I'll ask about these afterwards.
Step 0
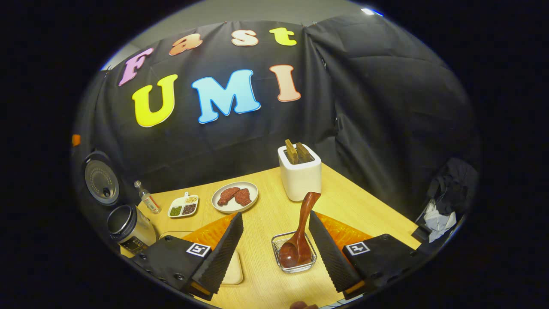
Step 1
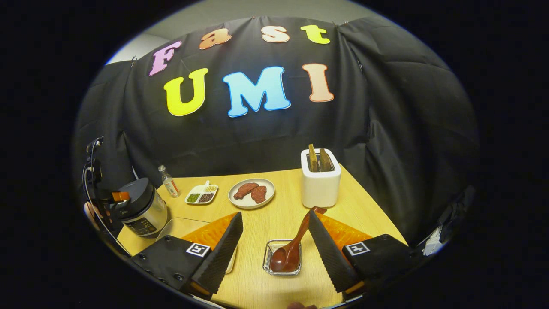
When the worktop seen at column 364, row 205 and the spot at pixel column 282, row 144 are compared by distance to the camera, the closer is the worktop seen at column 364, row 205.
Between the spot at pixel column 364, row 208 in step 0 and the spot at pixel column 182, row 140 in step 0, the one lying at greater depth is the spot at pixel column 182, row 140 in step 0.
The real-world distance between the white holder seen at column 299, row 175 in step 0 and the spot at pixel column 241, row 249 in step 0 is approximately 312 mm.
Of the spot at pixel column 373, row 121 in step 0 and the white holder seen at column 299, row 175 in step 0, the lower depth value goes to the white holder seen at column 299, row 175 in step 0.
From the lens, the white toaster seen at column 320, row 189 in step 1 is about 406 mm away.
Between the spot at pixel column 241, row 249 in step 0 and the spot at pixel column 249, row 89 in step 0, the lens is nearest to the spot at pixel column 241, row 249 in step 0.
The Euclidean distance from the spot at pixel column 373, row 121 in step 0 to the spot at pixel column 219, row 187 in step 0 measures 990 mm.
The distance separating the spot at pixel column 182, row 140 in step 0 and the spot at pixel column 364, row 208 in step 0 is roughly 919 mm.
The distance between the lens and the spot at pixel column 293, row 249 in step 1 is 212 mm.
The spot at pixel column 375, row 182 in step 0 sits 715 mm from the camera.
